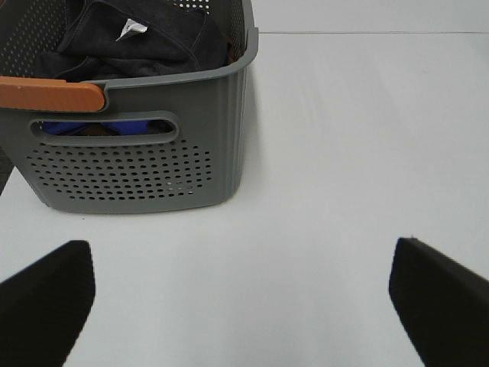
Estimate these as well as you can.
offset from gripper axis to the towel @ [145, 37] (centimetres; positive means right and down): [-11.2, -5.6]
remaining stroke from the gripper tips to the towel @ [145, 37] (centimetres): 38.0
left/right shift for the basket @ [138, 168] (centimetres; count right as positive): -9.8
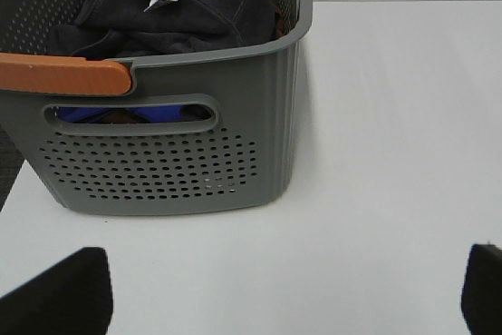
offset from gripper axis to the dark towel @ [173, 12] (centimetres; use signs: + is right and down): [-11.1, -5.0]
remaining stroke from the gripper tips to the orange handle @ [63, 74] (centimetres): 18.2
left/right shift for the grey perforated basket @ [164, 156] (centimetres; count right as positive): -9.7
